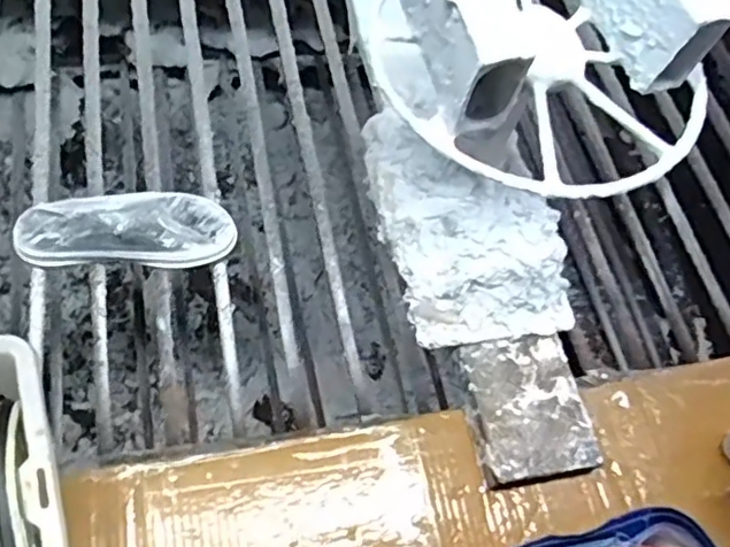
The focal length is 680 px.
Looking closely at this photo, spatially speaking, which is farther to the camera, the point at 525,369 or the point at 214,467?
the point at 525,369

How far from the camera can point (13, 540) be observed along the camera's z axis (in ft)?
1.405

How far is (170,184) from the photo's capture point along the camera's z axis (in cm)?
137.5

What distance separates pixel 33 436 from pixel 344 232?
3.513ft

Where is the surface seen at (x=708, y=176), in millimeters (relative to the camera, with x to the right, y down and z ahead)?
(459, -130, 937)

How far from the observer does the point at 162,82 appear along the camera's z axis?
1371mm

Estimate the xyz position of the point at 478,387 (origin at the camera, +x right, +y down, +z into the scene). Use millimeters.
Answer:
(111, 112, 676)

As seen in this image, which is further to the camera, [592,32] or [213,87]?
[213,87]

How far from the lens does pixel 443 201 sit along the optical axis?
71.1 cm

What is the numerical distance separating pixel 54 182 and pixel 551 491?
1.080 metres

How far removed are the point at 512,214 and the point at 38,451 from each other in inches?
19.26

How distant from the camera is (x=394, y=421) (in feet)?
2.200

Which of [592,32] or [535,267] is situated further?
[535,267]

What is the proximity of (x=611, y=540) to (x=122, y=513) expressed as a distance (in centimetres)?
40.4

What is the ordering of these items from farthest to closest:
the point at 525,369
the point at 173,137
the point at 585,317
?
the point at 173,137 → the point at 585,317 → the point at 525,369

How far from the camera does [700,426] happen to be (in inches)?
28.32

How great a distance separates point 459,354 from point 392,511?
0.538ft

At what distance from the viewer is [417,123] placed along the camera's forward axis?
0.514 meters

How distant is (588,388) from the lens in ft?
2.389

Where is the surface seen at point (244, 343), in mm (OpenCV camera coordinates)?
(-242, 140, 1365)

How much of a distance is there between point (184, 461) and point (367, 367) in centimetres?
77.5

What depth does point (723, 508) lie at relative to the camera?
2.212ft

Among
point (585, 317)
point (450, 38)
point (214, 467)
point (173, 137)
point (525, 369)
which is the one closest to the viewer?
point (450, 38)
